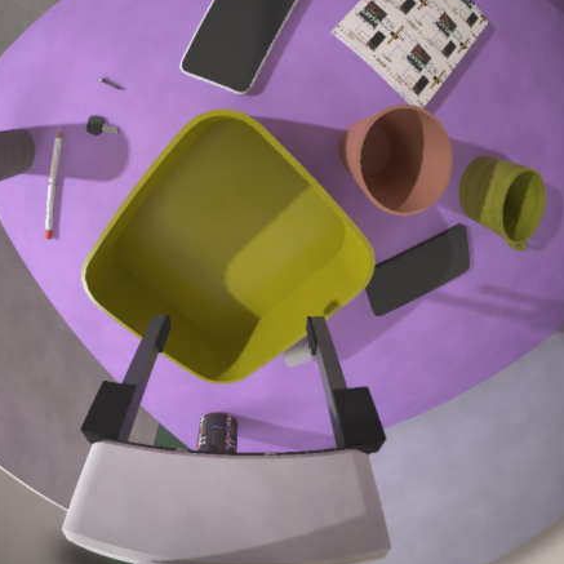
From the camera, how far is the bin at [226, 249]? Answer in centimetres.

31.1 cm

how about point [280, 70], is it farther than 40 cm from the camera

no

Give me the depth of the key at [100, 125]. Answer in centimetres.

22.7 cm

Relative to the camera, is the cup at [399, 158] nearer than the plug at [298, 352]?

yes

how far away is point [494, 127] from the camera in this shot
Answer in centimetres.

26.4 cm

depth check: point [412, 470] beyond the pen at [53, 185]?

yes

